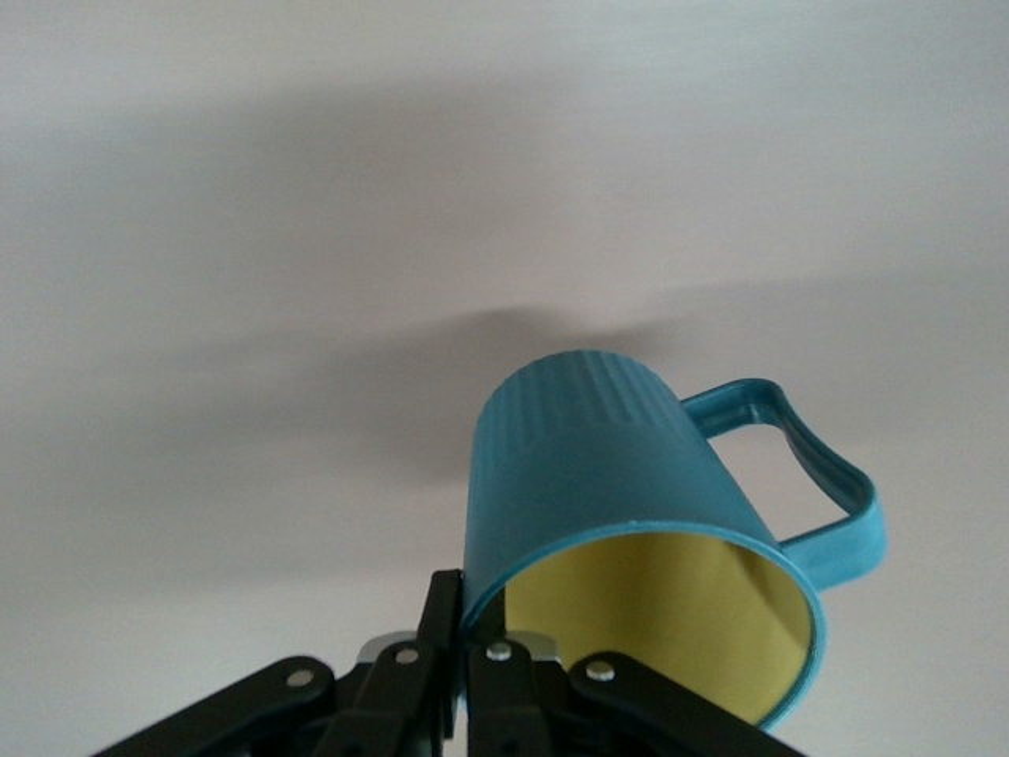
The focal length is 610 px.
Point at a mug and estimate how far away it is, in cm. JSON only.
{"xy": [615, 532], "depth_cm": 12.6}
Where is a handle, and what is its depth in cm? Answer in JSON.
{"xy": [836, 552], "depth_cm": 14.7}
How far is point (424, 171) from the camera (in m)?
0.250
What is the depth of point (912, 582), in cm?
34.5
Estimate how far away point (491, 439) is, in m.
0.184
